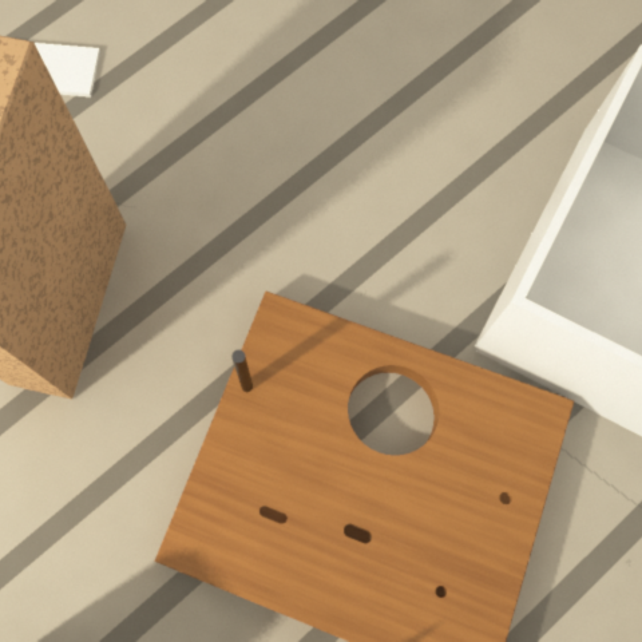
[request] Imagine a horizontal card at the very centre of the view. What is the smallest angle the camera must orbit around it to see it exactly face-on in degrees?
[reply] Approx. 17°.
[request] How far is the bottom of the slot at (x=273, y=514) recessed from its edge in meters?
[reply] Approx. 0.005 m.
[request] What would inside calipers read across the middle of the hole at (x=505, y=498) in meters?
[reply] Approx. 0.005 m.
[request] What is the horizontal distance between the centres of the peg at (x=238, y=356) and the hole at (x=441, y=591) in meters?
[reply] Approx. 0.111 m.
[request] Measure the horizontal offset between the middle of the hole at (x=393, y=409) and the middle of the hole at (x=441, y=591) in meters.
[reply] Approx. 0.072 m.
